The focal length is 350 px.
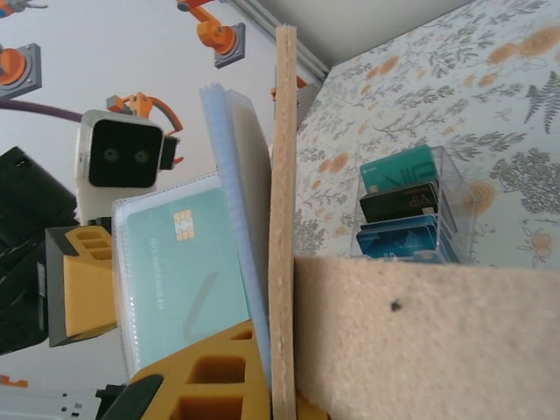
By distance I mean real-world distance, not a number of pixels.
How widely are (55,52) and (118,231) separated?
676 mm

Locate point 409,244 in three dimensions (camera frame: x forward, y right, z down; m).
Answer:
(0.319, 0.120, 0.033)

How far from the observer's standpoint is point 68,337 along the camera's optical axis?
0.15m

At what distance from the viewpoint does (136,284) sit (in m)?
0.14

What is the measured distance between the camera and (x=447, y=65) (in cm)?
47.4

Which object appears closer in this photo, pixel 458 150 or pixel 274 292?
pixel 274 292

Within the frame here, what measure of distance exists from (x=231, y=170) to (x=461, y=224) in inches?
12.00

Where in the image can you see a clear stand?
(407, 206)

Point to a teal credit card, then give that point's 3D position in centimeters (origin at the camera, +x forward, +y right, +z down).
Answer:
[179, 280], at (13.4, -3.9, 2.8)

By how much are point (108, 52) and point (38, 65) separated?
12.2 centimetres

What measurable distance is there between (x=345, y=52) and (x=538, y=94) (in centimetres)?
58.3

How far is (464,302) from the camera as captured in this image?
41 millimetres

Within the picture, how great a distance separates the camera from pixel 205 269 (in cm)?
13.1

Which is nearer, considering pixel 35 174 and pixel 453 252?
pixel 35 174

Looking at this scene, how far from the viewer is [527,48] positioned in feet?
1.23

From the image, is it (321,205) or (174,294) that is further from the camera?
(321,205)

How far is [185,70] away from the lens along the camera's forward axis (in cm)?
75.0

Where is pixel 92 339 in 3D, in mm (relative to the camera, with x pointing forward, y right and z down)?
(703, -388, 269)

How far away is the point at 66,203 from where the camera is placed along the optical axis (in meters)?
0.25
